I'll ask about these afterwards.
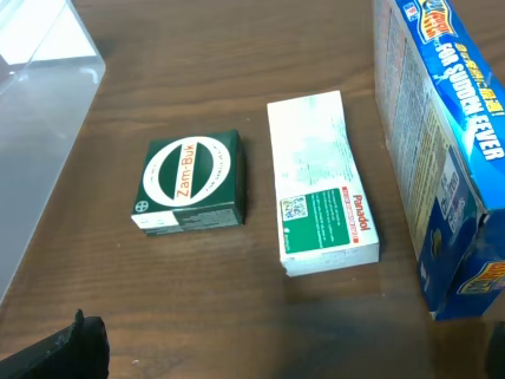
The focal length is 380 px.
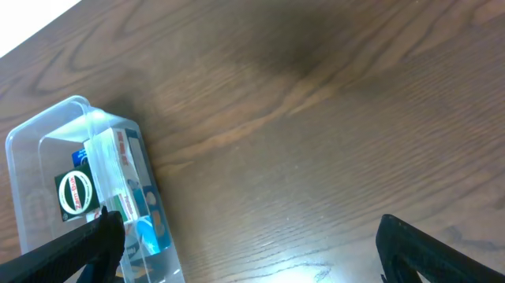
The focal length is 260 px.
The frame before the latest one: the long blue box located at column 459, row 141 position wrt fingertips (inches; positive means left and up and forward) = (-2.1, +1.6, +2.0)
